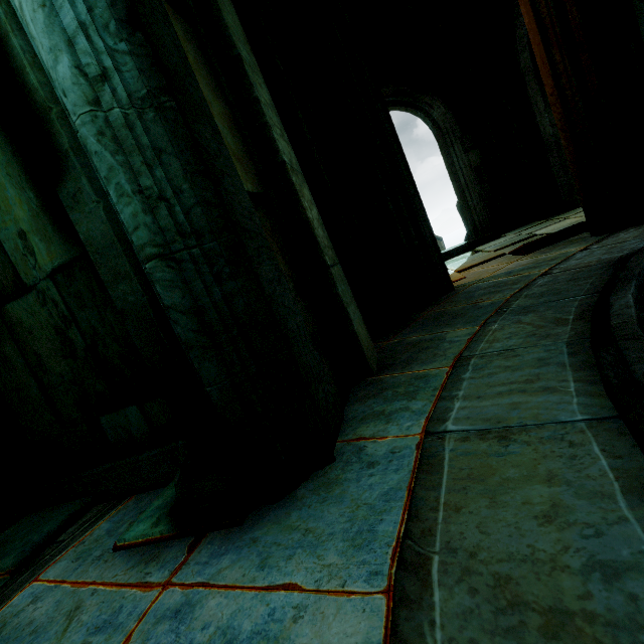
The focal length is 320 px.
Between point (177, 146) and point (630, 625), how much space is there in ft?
6.46

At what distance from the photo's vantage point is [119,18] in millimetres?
1318

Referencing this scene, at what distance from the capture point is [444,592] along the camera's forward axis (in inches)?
32.4

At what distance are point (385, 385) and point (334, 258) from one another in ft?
3.75

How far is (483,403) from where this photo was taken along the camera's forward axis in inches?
61.1

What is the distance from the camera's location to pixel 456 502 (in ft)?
3.51

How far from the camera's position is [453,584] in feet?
2.73

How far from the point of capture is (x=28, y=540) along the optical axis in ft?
6.81

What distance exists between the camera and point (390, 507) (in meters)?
1.17

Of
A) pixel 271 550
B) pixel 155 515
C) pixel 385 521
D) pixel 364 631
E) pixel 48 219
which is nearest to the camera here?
pixel 364 631

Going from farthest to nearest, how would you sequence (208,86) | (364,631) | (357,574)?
1. (208,86)
2. (357,574)
3. (364,631)

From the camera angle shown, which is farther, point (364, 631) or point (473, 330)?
point (473, 330)

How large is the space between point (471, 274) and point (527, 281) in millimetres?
1733

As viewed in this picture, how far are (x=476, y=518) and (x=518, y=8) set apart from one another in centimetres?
955

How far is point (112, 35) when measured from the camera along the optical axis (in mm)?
1322

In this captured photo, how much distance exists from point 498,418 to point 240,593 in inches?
46.9

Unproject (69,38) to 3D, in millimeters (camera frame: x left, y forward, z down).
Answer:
(975, 1246, -1096)

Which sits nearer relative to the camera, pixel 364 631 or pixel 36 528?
pixel 364 631

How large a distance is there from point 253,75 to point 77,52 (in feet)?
4.50

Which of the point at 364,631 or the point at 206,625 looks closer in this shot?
the point at 364,631

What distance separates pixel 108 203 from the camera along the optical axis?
1.45 meters

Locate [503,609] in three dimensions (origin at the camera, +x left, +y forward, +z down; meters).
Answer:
(-0.42, 0.74, 0.66)

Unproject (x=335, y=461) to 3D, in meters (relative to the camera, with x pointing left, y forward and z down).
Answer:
(-0.07, 1.60, 0.69)
